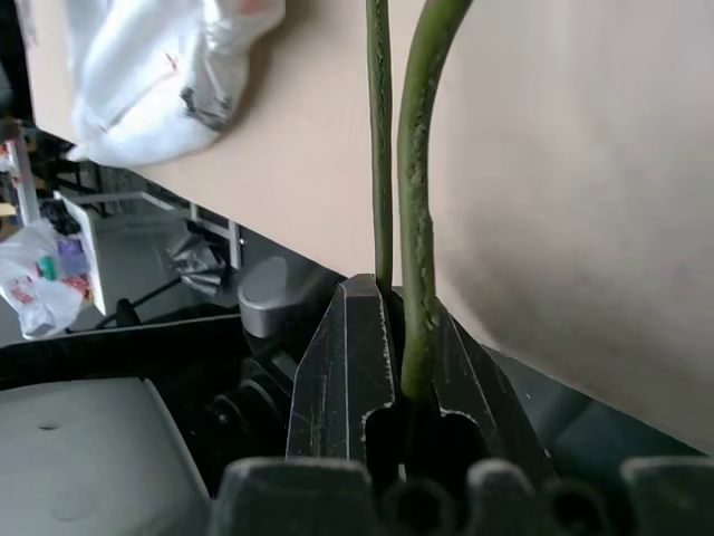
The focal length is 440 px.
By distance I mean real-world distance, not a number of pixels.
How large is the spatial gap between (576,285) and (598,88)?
0.038 metres

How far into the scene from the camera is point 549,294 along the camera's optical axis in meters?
0.096

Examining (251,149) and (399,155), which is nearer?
(399,155)

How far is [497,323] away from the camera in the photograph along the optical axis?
4.22 inches

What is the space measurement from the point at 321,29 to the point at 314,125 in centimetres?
2.7

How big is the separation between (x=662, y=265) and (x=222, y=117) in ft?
0.501

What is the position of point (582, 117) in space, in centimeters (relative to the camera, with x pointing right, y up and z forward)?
(4.4, 2.8, 8.4)

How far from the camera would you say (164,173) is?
229 mm

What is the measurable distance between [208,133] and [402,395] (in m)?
0.157

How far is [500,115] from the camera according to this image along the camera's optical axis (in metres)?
0.095

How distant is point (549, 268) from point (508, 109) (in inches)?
1.38

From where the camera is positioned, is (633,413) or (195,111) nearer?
(633,413)

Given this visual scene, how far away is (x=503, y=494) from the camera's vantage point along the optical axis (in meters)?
0.052

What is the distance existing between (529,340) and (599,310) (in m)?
0.018

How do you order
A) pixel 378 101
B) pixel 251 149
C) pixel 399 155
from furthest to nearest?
pixel 251 149
pixel 378 101
pixel 399 155

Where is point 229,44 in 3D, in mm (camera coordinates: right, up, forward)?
(-40, 72, 142)

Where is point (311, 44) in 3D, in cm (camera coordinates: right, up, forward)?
(-1.2, 6.5, 12.9)

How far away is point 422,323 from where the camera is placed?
0.203ft

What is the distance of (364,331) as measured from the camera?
69 millimetres

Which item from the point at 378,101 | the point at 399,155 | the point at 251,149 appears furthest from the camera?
the point at 251,149

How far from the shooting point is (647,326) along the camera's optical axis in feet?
0.274

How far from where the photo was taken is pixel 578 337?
94 mm

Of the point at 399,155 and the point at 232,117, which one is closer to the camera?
the point at 399,155
